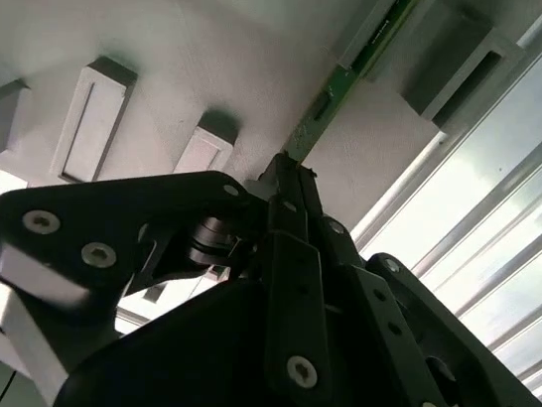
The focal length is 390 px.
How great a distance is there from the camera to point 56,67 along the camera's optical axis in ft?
0.514

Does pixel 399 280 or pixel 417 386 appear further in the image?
pixel 399 280

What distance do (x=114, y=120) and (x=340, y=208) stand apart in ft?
0.358

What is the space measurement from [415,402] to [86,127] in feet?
0.499

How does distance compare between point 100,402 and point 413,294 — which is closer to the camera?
point 100,402

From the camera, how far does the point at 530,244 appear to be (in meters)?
0.207

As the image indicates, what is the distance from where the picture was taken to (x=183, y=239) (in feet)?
0.355

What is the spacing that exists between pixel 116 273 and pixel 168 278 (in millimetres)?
35

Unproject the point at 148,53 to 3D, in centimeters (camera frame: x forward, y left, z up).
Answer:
(15.3, 4.8, 5.9)

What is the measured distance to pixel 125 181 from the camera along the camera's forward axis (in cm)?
9.6

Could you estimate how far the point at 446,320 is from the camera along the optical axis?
10.6 centimetres

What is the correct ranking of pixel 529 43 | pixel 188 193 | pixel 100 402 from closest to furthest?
pixel 100 402 → pixel 188 193 → pixel 529 43

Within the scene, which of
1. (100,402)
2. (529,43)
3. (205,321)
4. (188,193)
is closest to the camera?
(100,402)

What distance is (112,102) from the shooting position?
0.154 metres

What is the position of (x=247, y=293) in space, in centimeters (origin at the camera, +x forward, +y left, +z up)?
(8.7, 0.5, -2.0)

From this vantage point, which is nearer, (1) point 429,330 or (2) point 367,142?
(1) point 429,330

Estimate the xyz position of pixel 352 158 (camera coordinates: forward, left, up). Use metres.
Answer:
(0.176, -0.036, 0.020)

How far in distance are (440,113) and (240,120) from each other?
0.257 ft

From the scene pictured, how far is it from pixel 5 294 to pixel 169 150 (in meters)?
0.111

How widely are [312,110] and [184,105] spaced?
53 mm

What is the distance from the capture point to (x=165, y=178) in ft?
0.346

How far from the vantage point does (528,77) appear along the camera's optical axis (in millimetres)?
162

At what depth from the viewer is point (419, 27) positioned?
146mm
